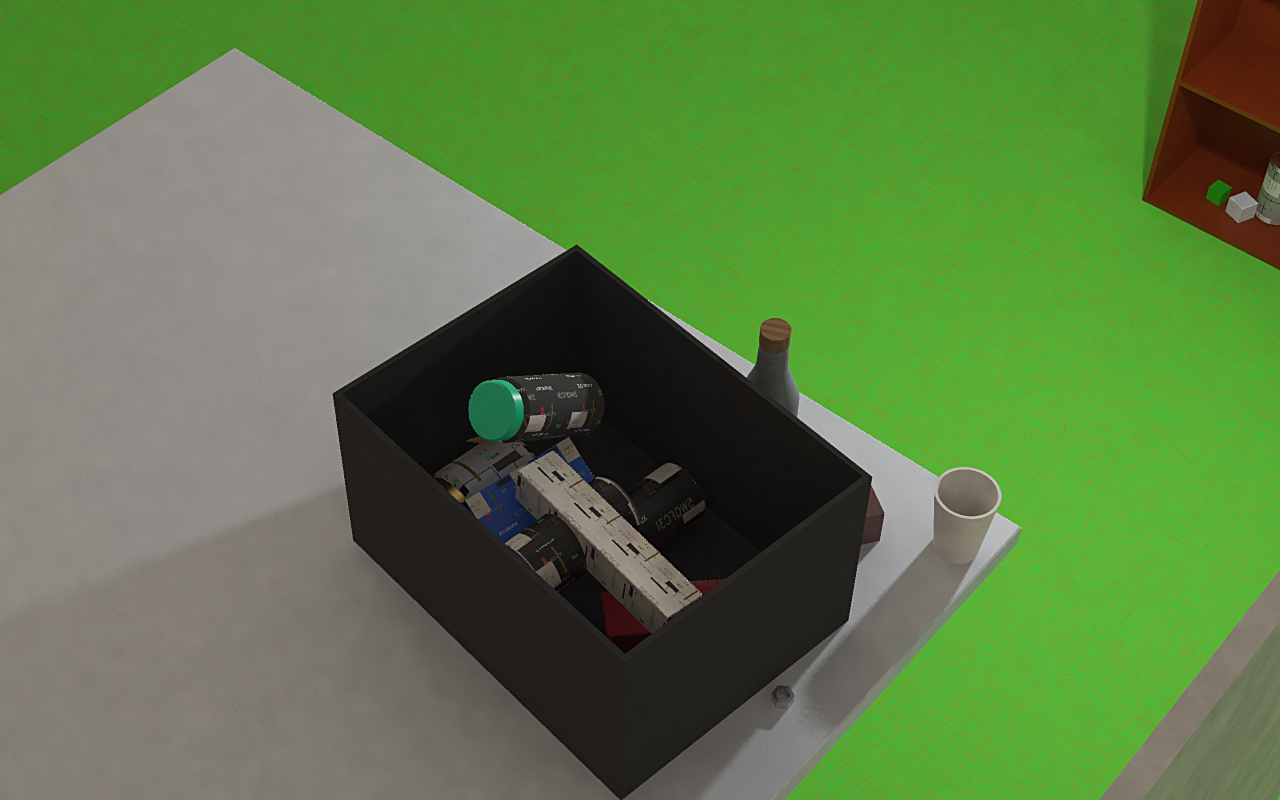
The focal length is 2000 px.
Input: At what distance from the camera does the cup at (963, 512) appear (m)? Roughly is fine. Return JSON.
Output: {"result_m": 2.0}
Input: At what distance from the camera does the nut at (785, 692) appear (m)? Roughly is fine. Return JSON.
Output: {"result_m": 1.9}
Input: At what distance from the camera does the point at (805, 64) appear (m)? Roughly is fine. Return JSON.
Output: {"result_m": 3.8}
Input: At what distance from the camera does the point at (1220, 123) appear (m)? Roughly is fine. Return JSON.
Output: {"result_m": 3.6}
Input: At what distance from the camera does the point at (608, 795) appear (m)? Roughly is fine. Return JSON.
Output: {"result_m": 1.8}
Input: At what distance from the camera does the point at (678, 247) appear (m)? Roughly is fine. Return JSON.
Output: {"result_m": 3.5}
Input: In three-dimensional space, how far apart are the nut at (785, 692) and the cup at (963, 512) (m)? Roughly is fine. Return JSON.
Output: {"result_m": 0.3}
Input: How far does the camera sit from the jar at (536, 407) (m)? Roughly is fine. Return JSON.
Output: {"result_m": 1.8}
